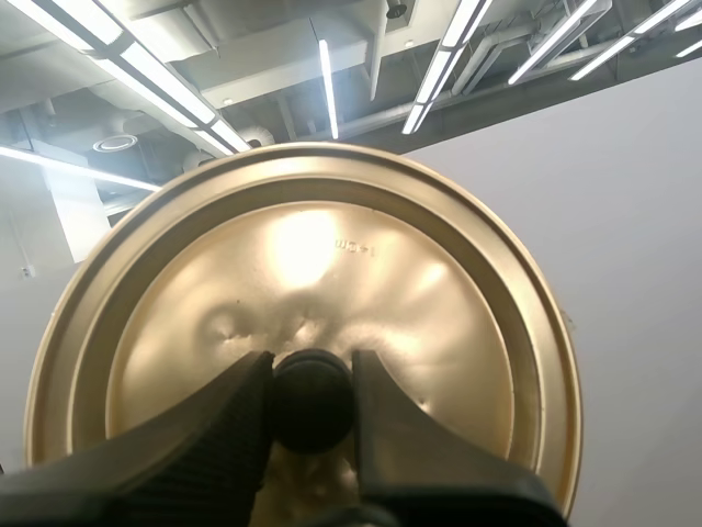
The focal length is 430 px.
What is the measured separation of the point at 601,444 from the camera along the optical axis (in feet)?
1.81

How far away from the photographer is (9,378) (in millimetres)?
524

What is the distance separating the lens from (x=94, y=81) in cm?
241.7

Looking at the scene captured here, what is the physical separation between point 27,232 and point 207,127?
6.830 ft

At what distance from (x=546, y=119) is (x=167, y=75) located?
235.5 cm

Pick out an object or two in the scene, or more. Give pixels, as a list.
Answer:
- lid (330,253)

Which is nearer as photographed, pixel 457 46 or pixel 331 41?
pixel 457 46

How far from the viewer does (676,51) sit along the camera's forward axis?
5.05 meters

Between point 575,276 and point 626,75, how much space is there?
5.88 metres

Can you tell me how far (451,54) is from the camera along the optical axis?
3204 millimetres

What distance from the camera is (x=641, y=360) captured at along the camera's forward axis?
1.790 ft

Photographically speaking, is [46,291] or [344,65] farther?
[344,65]

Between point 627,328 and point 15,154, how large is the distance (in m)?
3.55

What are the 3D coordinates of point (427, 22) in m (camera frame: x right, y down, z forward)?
(0.644, -2.260, 3.990)

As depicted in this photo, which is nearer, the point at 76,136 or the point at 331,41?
the point at 76,136

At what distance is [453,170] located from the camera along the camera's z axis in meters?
0.52

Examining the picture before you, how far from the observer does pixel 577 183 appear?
0.53 metres

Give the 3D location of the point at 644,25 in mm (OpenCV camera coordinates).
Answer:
(2885, -2390, 4269)
